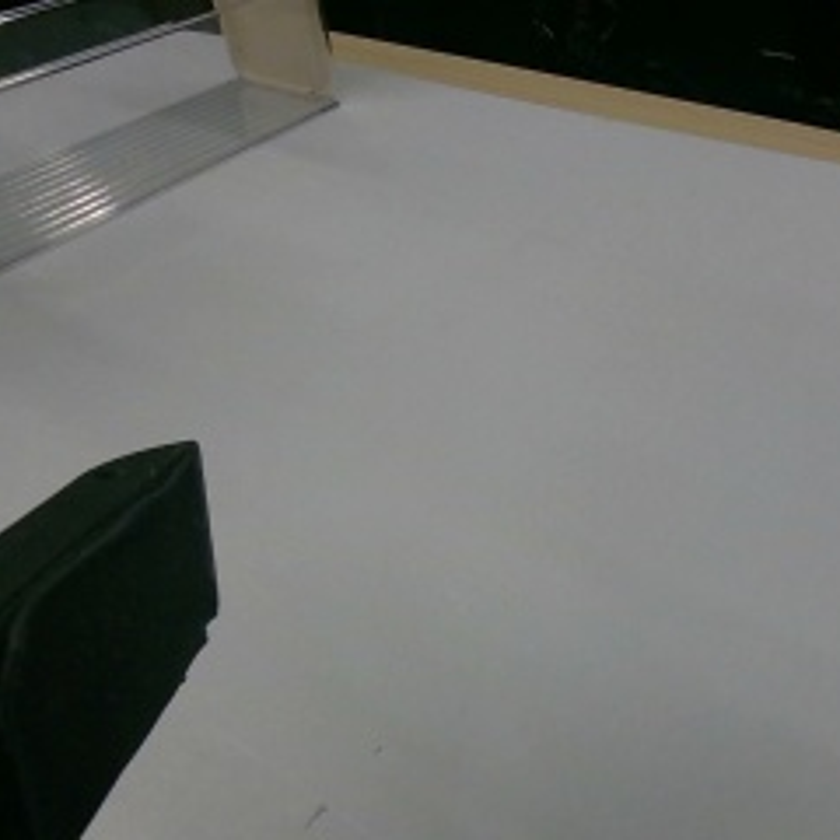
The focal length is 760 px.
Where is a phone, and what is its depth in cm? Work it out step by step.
Location: (271, 40)
Endpoints: (229, 47), (330, 47)
Size in the image = 330 − 229 = 101 px
Physical size ≈ 5.9 cm
Distance = focal length × physical size / size in the image = 760 × 5.9 / 101 = 44.4 cm
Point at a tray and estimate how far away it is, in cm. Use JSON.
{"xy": [71, 159], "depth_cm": 37.9}
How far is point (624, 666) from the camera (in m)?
0.197
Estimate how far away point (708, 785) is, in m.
0.175
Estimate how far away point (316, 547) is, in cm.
22.8
